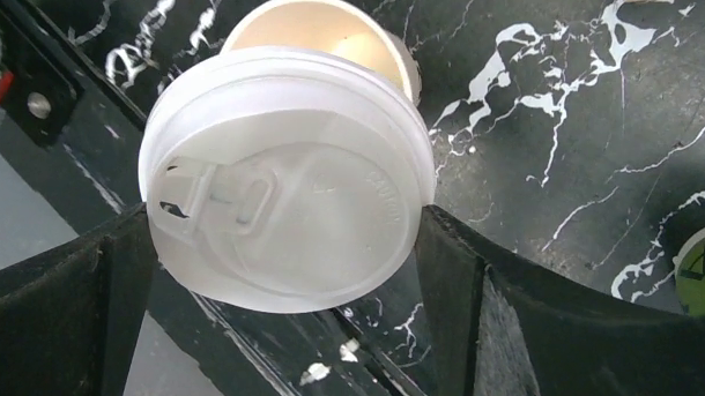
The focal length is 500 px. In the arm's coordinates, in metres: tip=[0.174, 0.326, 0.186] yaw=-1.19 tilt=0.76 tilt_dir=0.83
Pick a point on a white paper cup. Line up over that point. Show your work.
White paper cup: pixel (312, 22)
Going straight down, the gripper lands at: (285, 214)
Error right in the image ≈ -0.018 m (measured parallel to the ground, though from here the point appears right of the landing spot)
Error up in the image ≈ 0.060 m
Image right, in the arm's axes = (cos(yaw), sin(yaw)) = (cos(-1.19), sin(-1.19)) = (0.372, -0.928)
Image up, in the arm's axes = (-sin(yaw), cos(yaw)) = (0.928, 0.372)
Move = error right × image right + error up × image up = -0.018 × (0.372, -0.928) + 0.060 × (0.928, 0.372) = (0.049, 0.039) m
New position = tip + move = (0.174, 0.326) + (0.049, 0.039) = (0.223, 0.365) m
Distance to move = √(0.049² + 0.039²) = 0.063 m
Lined up already (within 0.02 m)? 0.063 ≥ 0.02, so no
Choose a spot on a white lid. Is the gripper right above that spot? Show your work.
White lid: pixel (284, 167)
Going straight down, the gripper lands at: (285, 214)
Error right in the image ≈ 0.006 m
Error up in the image ≈ 0.018 m
Image right, in the arm's axes = (cos(yaw), sin(yaw)) = (cos(-1.19), sin(-1.19)) = (0.372, -0.928)
Image up, in the arm's axes = (-sin(yaw), cos(yaw)) = (0.928, 0.372)
Move = error right × image right + error up × image up = 0.006 × (0.372, -0.928) + 0.018 × (0.928, 0.372) = (0.019, 0.001) m
New position = tip + move = (0.174, 0.326) + (0.019, 0.001) = (0.193, 0.327) m
Distance to move = √(0.019² + 0.001²) = 0.019 m
Lined up (within 0.02 m)? 0.019 < 0.02, so yes
